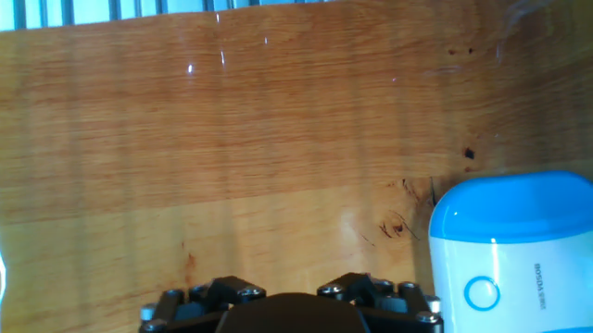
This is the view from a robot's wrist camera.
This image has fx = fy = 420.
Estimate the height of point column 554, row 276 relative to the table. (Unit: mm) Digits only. 37
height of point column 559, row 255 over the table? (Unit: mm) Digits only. 37
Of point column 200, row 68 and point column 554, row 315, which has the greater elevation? point column 554, row 315
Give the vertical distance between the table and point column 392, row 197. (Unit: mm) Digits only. 0
